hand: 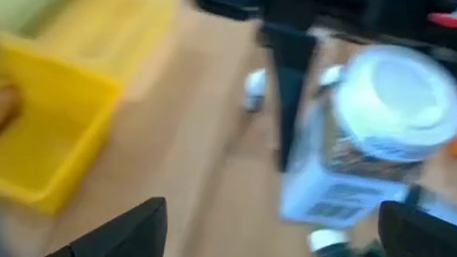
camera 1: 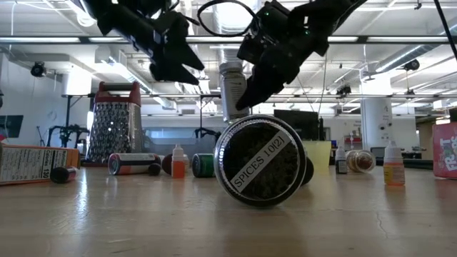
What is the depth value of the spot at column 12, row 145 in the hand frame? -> roughly 31.6cm
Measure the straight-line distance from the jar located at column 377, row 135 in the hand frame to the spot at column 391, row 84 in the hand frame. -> roughly 2.0cm
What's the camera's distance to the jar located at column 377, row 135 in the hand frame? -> roughly 12.6cm
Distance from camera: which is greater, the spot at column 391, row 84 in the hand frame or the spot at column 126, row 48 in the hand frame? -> the spot at column 126, row 48 in the hand frame
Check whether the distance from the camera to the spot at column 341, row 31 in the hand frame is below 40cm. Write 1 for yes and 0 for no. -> 1
